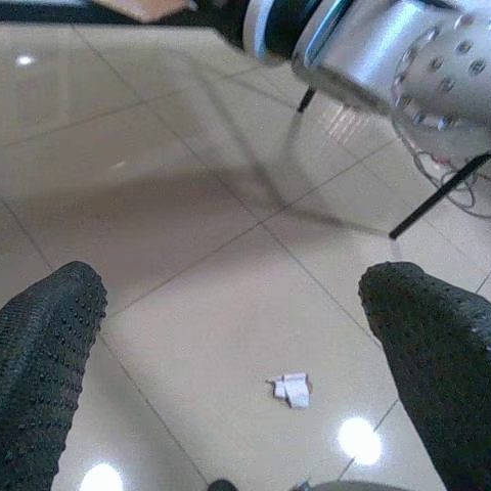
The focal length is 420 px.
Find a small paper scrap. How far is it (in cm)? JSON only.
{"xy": [291, 386], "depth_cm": 82.2}
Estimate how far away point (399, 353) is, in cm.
8.6
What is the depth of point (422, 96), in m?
0.18
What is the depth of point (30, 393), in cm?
6.5
